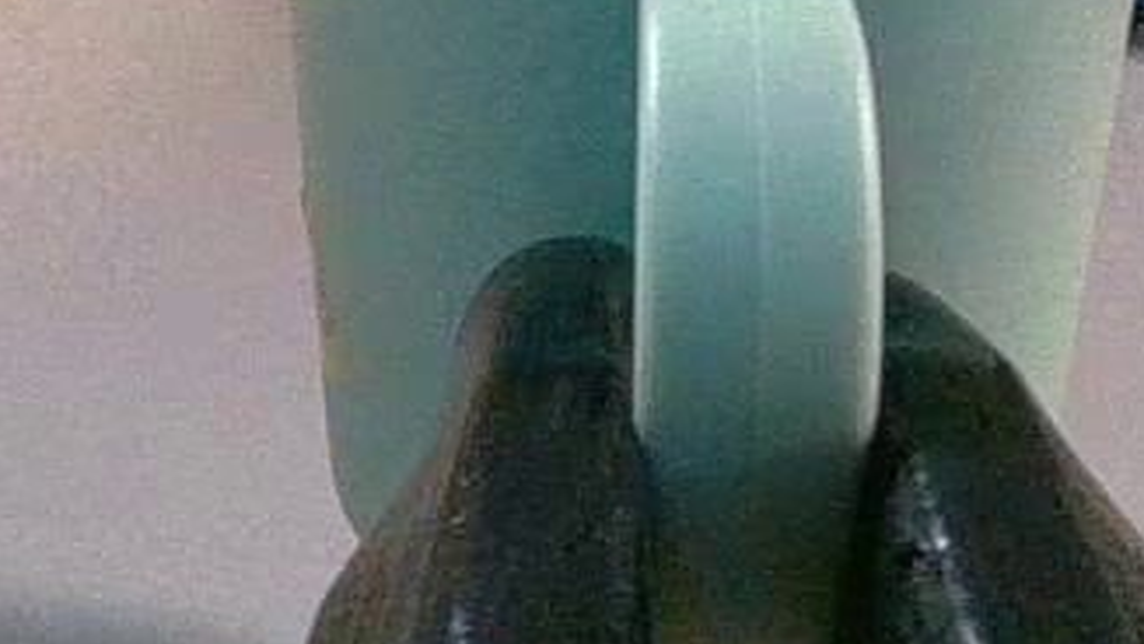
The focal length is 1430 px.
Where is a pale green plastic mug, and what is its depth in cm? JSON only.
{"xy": [718, 92], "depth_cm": 7.5}
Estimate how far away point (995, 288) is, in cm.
11.6
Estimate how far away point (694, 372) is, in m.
0.071
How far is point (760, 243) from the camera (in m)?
0.071
